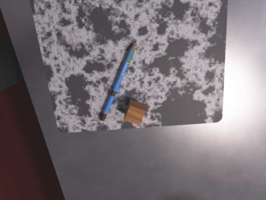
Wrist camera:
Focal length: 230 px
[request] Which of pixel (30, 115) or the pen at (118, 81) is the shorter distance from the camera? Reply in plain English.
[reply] Measured from the camera, the closer of pixel (30, 115) and the pen at (118, 81) is the pen at (118, 81).
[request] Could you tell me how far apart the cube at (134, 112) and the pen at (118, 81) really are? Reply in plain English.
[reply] The 3D distance between the cube at (134, 112) and the pen at (118, 81) comes to 2.2in.
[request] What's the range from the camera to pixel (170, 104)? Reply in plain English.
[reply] From where the picture was taken, pixel (170, 104) is about 15.3in away.
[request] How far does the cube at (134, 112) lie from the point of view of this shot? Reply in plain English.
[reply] Relative to the camera, the cube at (134, 112) sits at a depth of 14.4in.
